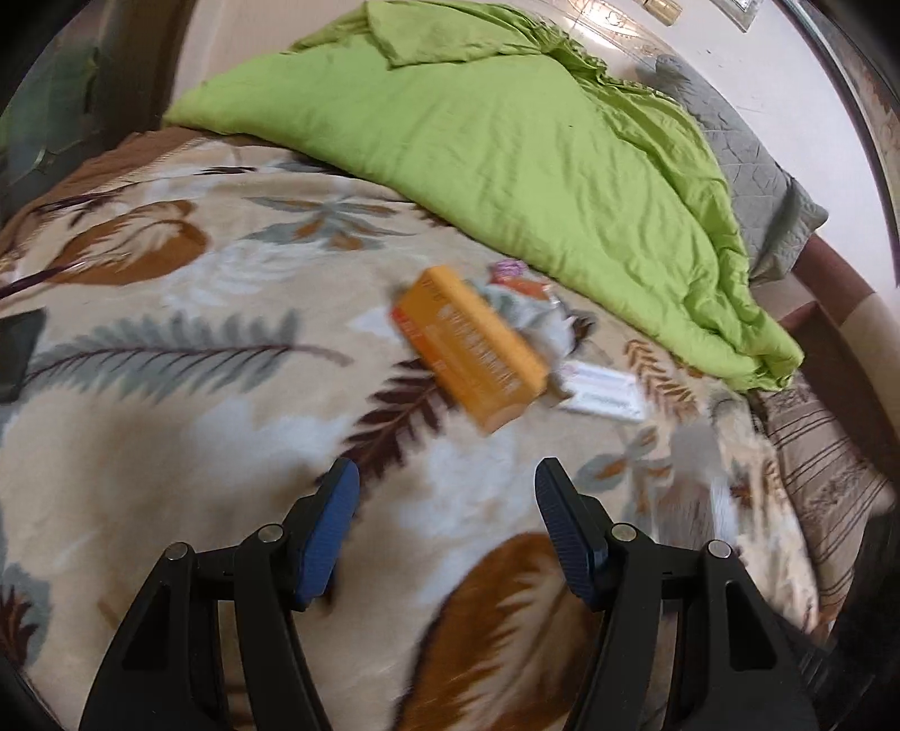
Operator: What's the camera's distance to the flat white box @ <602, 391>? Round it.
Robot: approx. 28 cm
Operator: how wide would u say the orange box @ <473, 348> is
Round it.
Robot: approx. 6 cm
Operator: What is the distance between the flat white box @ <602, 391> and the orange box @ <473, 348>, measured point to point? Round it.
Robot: approx. 14 cm
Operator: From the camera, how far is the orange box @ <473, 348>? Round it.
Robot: approx. 21 cm
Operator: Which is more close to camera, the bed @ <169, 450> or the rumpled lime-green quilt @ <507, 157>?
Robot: the bed
